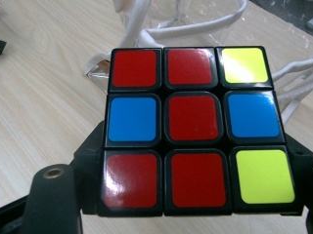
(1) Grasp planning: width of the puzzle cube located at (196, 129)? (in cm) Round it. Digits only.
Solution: 5
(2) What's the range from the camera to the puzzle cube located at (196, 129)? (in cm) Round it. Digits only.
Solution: 6
